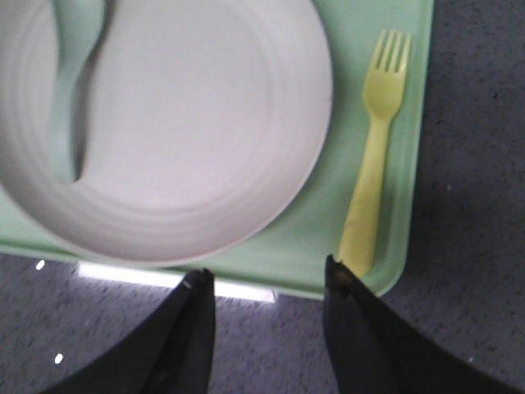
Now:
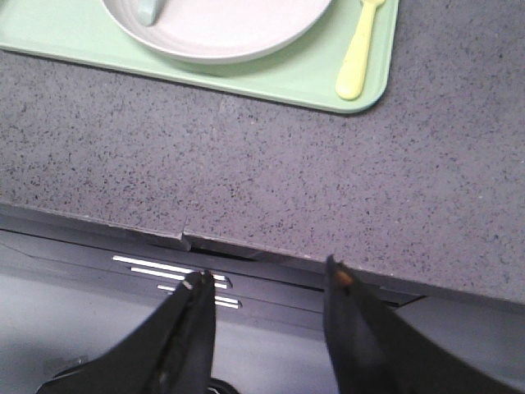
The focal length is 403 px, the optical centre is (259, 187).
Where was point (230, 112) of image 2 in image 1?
hidden
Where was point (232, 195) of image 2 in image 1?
out of view
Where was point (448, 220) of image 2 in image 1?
out of view
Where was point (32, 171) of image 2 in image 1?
out of view
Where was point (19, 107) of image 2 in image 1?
out of view
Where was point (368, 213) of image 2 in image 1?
out of view
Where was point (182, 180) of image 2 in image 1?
out of view
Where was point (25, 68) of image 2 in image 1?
out of view
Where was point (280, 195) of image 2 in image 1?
out of view
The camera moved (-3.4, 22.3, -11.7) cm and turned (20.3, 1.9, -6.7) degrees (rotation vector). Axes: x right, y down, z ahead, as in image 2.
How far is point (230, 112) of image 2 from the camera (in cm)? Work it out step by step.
In image 1: hidden, so can't triangulate
Depth ≈ 34.6 cm
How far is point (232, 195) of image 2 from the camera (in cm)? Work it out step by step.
In image 1: out of view, so can't triangulate
Depth ≈ 31.7 cm
